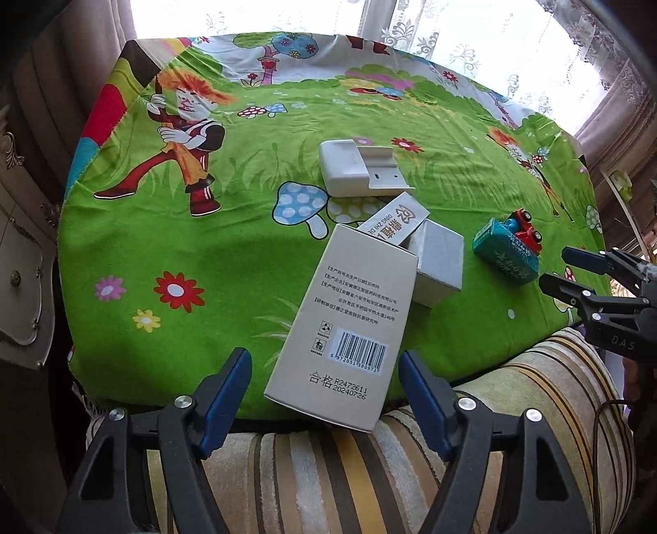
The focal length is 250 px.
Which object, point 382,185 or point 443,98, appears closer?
point 382,185

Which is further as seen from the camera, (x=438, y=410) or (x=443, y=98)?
(x=443, y=98)

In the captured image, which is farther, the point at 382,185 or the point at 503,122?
the point at 503,122

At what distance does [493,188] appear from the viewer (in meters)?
0.269

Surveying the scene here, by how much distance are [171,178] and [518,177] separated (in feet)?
1.619

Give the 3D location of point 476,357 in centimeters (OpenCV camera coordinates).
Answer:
(12.2, 5.8, 17.0)

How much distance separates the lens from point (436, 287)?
15.0 cm

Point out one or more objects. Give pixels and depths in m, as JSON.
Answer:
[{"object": "white plastic holder", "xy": [357, 168], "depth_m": 0.198}, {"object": "small white box", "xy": [437, 263], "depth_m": 0.148}, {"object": "white-and-gold box", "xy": [394, 219], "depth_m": 0.186}, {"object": "barcode", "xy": [359, 351], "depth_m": 0.109}]

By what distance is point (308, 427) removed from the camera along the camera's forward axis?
5.43 inches

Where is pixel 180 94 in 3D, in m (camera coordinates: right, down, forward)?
(-0.183, -0.241, 0.214)

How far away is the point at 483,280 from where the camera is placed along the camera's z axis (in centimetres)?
20.1

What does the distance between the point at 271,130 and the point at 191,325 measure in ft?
0.749

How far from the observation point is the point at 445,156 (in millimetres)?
276

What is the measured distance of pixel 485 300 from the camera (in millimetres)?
192

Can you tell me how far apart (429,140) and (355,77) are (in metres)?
0.235

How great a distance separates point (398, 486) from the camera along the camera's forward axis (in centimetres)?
8.5

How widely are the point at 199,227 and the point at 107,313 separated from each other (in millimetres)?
99

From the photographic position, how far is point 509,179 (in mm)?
293
